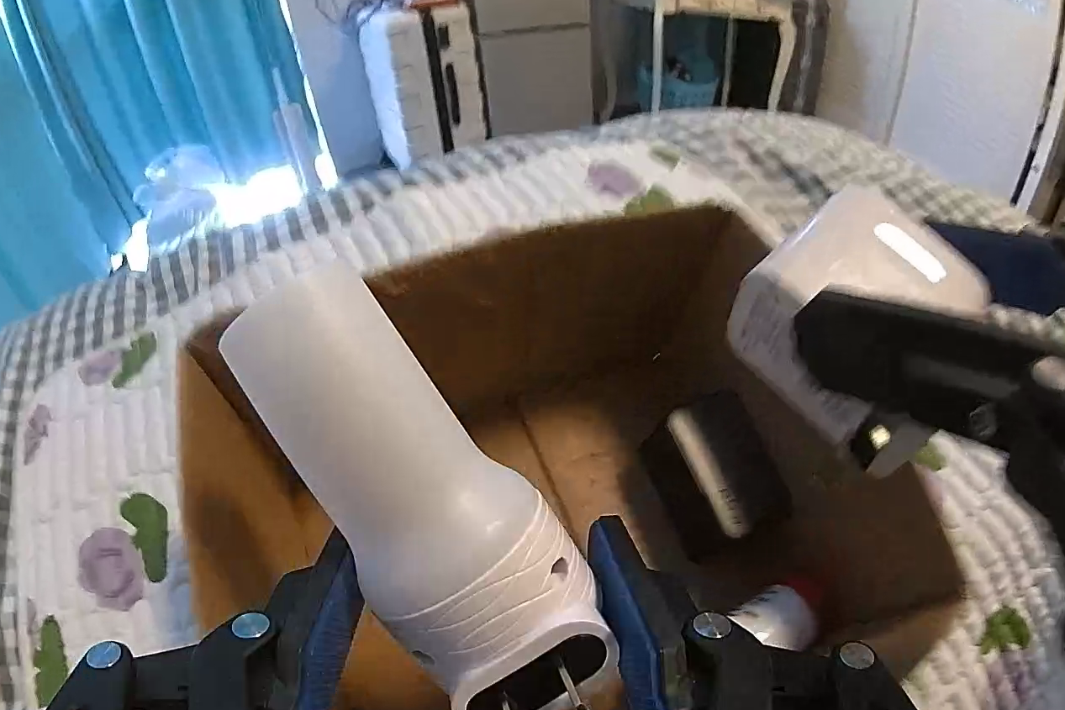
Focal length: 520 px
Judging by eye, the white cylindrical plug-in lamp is 0.086 meters from the camera.
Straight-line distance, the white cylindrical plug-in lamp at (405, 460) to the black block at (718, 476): 0.162 meters.
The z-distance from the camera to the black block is 0.200 meters.
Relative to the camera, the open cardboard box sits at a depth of 0.153 meters.
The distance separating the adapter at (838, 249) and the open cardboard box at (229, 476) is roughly 0.176 meters.
